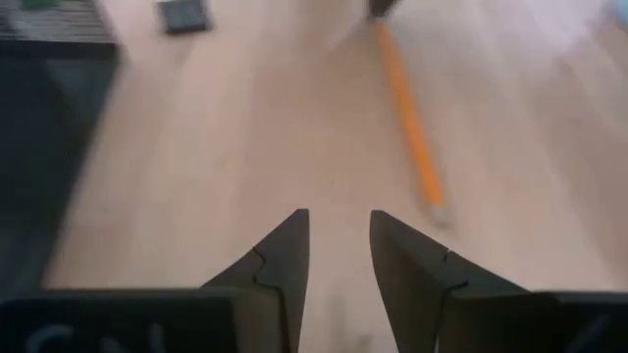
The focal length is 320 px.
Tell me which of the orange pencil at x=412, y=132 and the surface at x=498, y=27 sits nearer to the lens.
The orange pencil at x=412, y=132.
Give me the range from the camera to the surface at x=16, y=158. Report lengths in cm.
15.6 centimetres.
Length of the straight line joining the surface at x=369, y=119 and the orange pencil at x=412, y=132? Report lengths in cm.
2.8 centimetres.
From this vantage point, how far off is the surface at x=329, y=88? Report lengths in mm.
212 millimetres.
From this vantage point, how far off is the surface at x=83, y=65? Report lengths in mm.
197 millimetres.
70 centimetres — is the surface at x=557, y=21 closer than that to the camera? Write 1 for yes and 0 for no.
1
